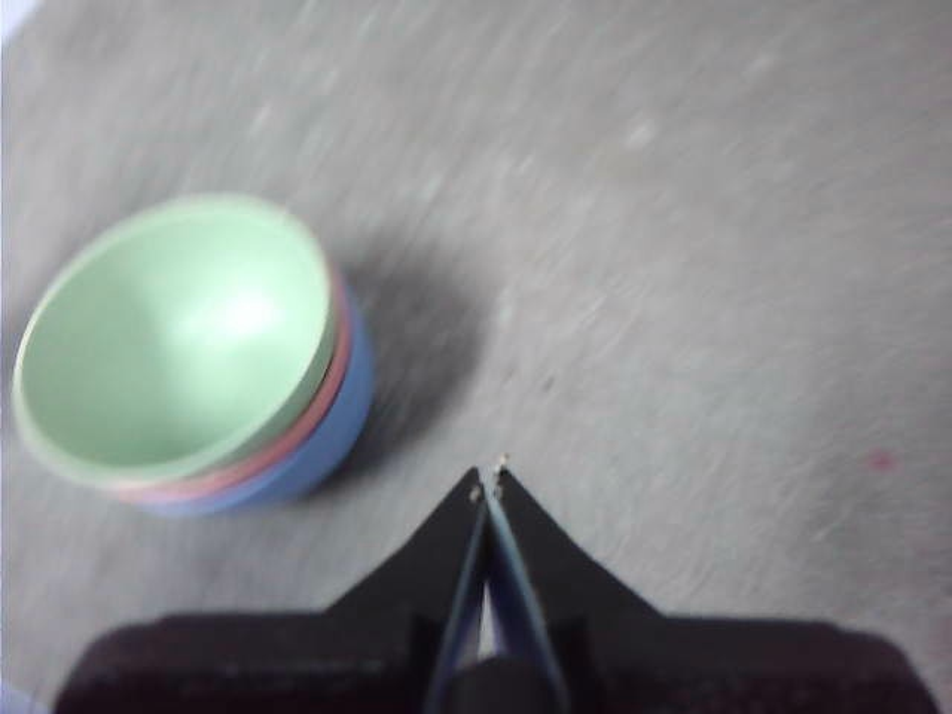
- Which edge of the photo, right or left, is the green bowl near column 176, row 345 nearer to?
- left
- If this photo were printed as a transparency, would the green bowl near column 176, row 345 appear on the right or left when viewed face-down?
- right
- Left or right: which direction should I push the blue bowl near column 308, row 464 to widen its gap from the photo's centre line?
- left
